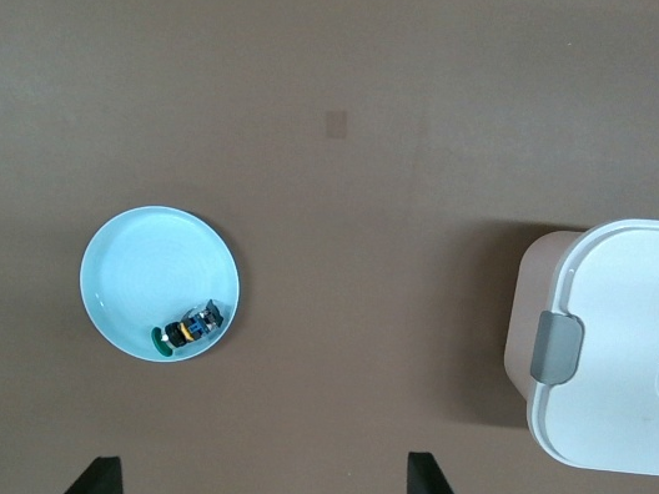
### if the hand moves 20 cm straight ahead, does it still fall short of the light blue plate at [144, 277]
Yes

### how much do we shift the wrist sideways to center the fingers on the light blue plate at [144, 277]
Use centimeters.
17.3 left

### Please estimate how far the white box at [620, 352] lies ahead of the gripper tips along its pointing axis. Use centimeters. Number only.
26.0

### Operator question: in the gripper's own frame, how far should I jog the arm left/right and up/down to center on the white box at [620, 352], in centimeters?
29.6 right / 2.4 down

